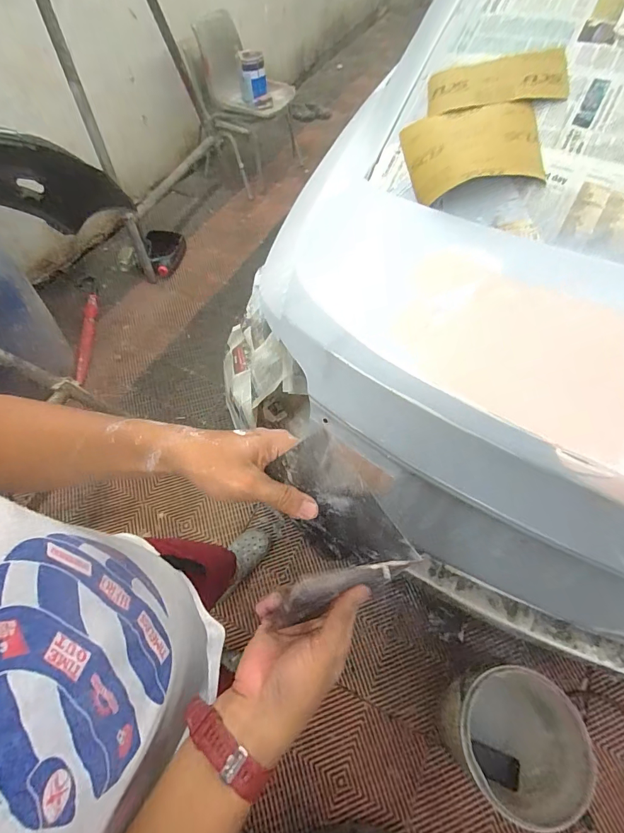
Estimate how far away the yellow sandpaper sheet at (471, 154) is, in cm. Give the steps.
Edge pixels: (405, 165), (538, 136)
Physical size ≈ 23.3 cm
Apparent size = √((538 − 405)² + (165 − 136)²) = 136 px
Focal length ≈ 390 px
Depth = focal length × physical size / apparent size = 390 × 23.3 / 136 = 66.8 cm
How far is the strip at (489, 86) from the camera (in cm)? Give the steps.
Edge pixels: (427, 90), (567, 73)
Physical size ≈ 25.1 cm
Apparent size = √((567 − 427)² + (90 − 73)²) = 141 px
Depth = focal length × physical size / apparent size = 390 × 25.1 / 141 = 69.4 cm
